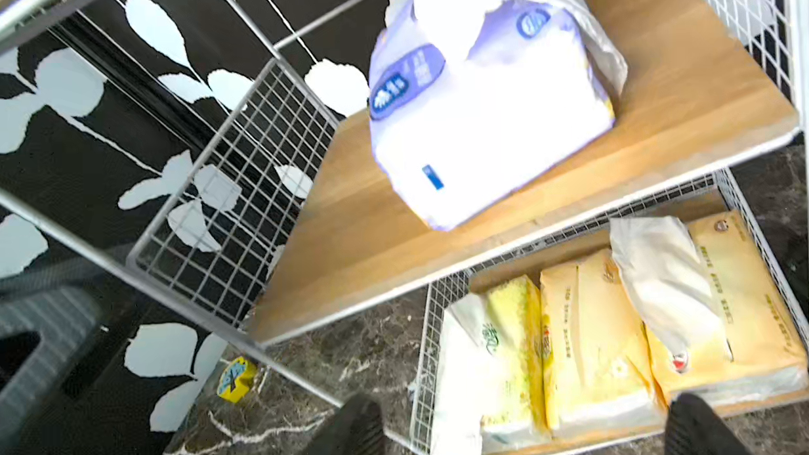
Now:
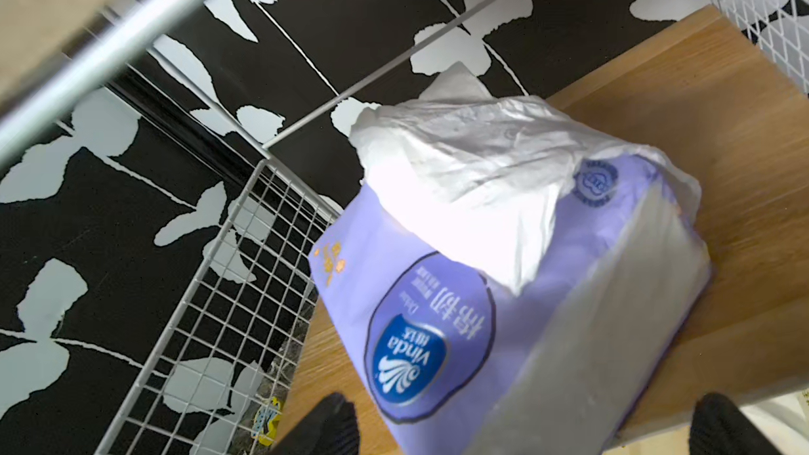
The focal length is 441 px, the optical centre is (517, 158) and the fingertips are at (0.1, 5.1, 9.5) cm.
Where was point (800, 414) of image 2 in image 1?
[707, 293]
